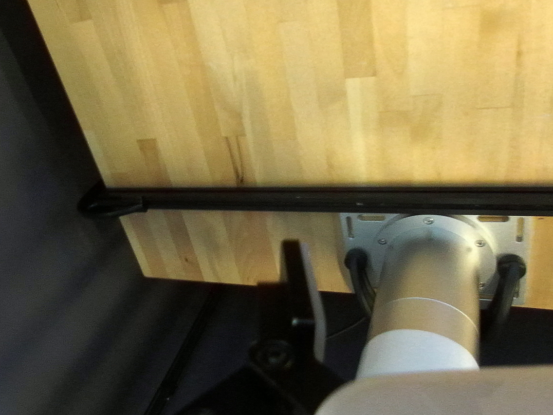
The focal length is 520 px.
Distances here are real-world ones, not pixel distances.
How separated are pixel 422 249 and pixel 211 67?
0.905 feet

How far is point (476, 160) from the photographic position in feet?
1.629

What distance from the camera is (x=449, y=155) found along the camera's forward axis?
501 millimetres

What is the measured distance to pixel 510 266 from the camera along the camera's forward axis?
53.0cm

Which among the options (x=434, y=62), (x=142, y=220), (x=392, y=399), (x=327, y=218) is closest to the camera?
(x=392, y=399)

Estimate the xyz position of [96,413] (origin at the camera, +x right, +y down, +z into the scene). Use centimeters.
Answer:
(-29.3, 33.5, 81.0)

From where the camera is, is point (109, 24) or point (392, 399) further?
point (109, 24)

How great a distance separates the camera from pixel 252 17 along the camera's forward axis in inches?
18.88

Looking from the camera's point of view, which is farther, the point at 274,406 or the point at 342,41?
the point at 342,41

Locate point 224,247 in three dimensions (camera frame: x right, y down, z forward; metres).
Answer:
(-0.069, 0.052, 0.665)

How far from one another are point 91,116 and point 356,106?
0.313 metres

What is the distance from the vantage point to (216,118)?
0.554m

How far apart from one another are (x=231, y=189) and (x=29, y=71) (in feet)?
1.220

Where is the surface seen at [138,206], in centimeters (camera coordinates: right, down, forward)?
(-17.0, -0.1, 62.5)

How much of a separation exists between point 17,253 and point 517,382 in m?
0.732

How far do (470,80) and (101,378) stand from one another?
70.5cm

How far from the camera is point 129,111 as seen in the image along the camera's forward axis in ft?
1.915

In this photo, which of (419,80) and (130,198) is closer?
(419,80)

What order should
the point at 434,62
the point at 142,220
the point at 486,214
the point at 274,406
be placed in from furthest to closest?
the point at 142,220
the point at 486,214
the point at 434,62
the point at 274,406

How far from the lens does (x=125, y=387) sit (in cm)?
88.1

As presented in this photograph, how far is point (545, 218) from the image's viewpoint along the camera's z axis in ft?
1.659

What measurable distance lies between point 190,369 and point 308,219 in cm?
53.0

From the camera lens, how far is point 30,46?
73.1 centimetres
